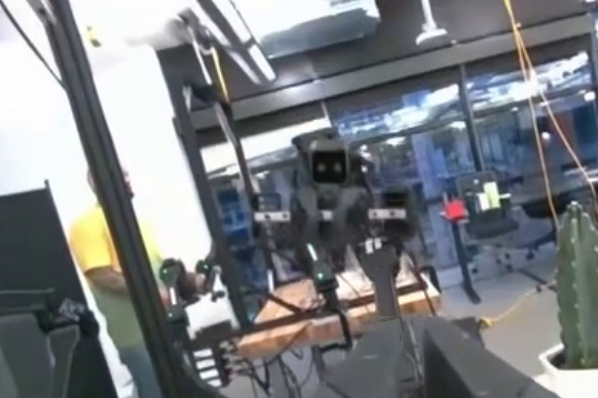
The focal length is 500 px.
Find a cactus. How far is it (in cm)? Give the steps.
Location: (578, 245)
Edge pixels: (574, 202), (586, 367)
Size in pixels = √((586 − 574)² + (367 − 202)²) = 165 px
True size ≈ 24.2 cm
Depth = focal length × true size / size in pixels = 500 × 24.2 / 165 = 73.3 cm
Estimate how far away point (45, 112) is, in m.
3.363
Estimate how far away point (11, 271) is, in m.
2.896
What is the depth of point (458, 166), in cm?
497.3
